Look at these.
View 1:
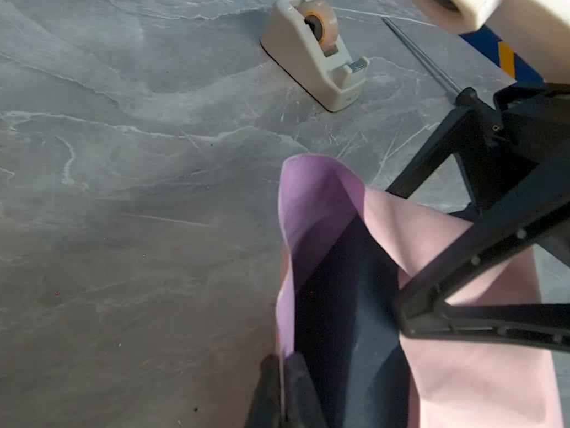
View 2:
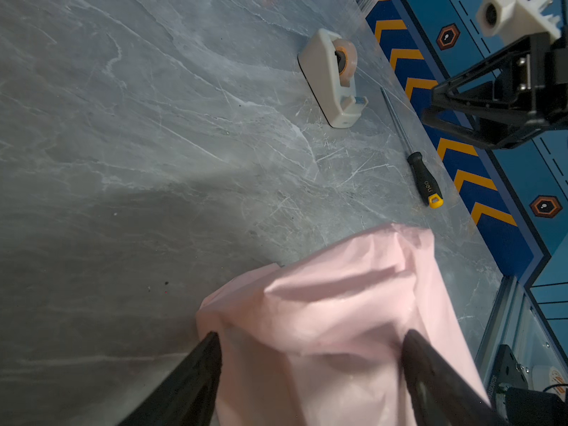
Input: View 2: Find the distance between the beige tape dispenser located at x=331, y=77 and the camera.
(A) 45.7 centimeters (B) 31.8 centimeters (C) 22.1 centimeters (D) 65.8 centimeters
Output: (B)
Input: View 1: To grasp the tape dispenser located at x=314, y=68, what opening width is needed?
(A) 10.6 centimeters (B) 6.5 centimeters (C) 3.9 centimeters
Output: (B)
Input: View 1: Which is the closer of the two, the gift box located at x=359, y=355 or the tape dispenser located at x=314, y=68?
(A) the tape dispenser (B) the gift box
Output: (B)
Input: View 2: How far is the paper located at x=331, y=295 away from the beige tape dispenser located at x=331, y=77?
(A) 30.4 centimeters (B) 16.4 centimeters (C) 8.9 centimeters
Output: (A)
